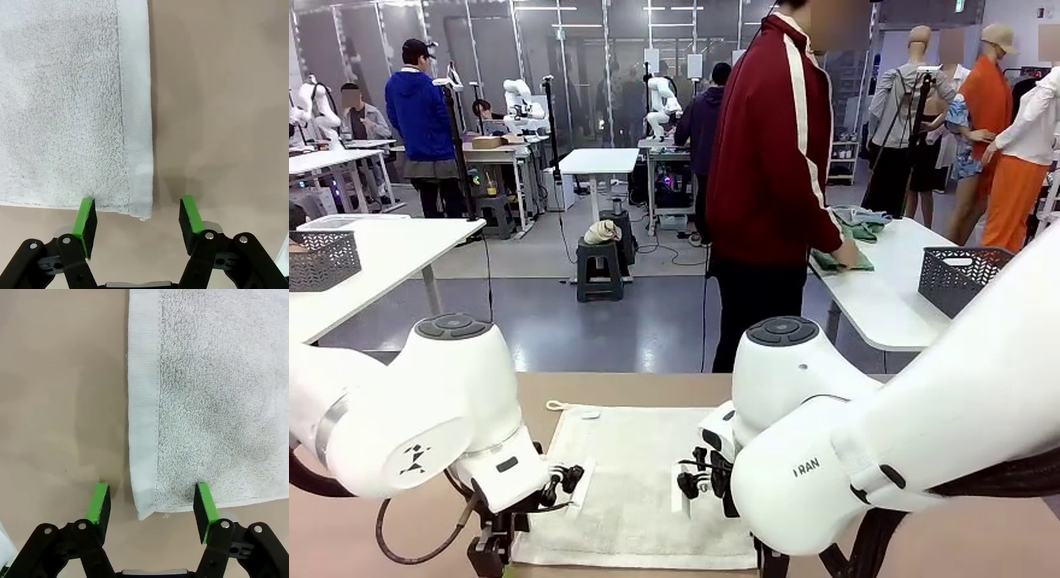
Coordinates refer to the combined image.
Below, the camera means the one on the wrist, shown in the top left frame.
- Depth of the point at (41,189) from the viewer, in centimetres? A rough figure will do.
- around 16 centimetres
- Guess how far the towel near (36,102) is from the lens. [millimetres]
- around 132 millimetres
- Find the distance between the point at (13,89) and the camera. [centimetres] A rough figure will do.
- around 13 centimetres
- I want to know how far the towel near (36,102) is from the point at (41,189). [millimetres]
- around 69 millimetres
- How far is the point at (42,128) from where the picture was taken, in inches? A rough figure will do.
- around 5 inches
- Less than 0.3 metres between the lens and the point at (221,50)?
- yep
